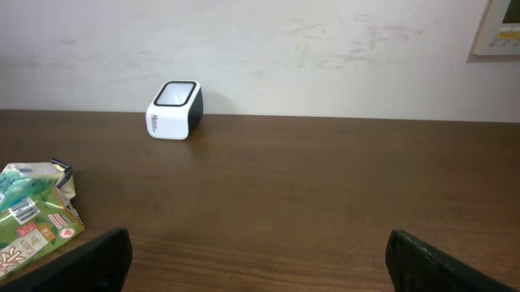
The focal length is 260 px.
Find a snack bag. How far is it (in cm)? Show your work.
Pixel: (41, 223)
Endpoints: (15, 204), (44, 255)
Size in pixels = sqrt((44 - 15)^2 + (255 - 204)^2) = 59 px
Real size ≈ 6.5 cm
Depth = focal length * real size / size in pixels = 260 * 6.5 / 59 = 28.6 cm
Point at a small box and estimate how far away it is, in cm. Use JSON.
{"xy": [175, 109], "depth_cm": 52.8}
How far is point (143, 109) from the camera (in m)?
0.683
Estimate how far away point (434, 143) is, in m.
0.505
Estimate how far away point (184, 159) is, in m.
0.478
